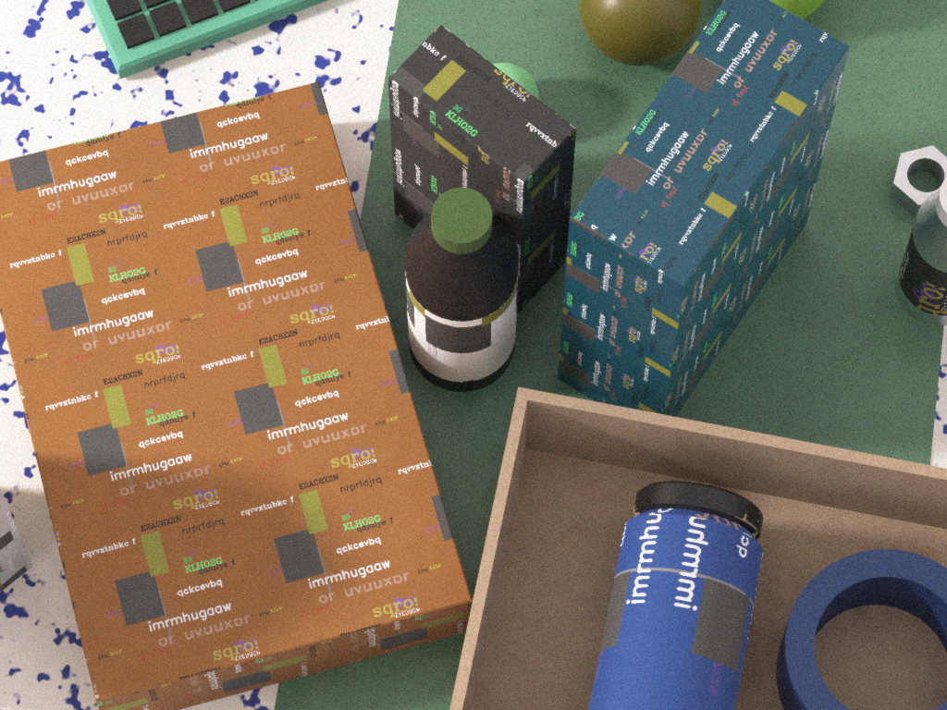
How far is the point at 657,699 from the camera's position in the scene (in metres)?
1.566

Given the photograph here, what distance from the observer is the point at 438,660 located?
1650 millimetres

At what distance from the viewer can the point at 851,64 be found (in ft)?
5.833

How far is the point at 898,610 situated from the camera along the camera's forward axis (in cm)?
165.8

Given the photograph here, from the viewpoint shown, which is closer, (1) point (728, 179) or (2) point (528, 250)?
(1) point (728, 179)

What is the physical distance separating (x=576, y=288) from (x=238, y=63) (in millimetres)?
297

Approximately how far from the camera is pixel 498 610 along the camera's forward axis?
1657mm

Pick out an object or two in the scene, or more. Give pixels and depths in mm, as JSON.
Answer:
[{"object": "bottle", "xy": [461, 292], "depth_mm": 1590}, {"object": "nut", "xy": [913, 165], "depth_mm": 1742}]

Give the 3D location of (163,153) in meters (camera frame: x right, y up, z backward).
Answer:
(-0.165, 0.108, -1.698)

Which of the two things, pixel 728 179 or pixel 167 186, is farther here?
pixel 167 186

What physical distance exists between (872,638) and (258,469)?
0.329 meters

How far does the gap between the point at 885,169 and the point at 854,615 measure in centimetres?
25.8

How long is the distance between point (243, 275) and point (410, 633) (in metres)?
0.208

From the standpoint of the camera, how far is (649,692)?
156.8 cm

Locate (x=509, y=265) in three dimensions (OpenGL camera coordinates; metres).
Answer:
(0.018, 0.045, -1.598)

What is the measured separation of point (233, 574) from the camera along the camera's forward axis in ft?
5.288

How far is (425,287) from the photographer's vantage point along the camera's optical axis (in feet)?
5.237
